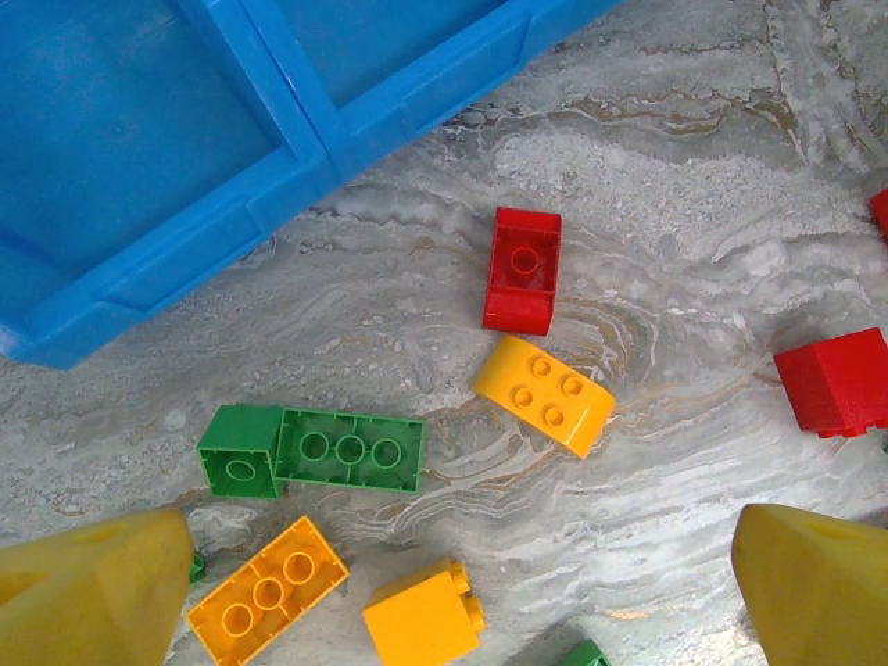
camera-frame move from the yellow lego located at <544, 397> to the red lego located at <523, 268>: 1 centimeter to the left, 6 centimeters up and 2 centimeters forward
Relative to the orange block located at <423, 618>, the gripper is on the right.
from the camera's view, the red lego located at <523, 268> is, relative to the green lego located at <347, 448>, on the right.
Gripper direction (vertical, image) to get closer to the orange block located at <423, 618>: down.
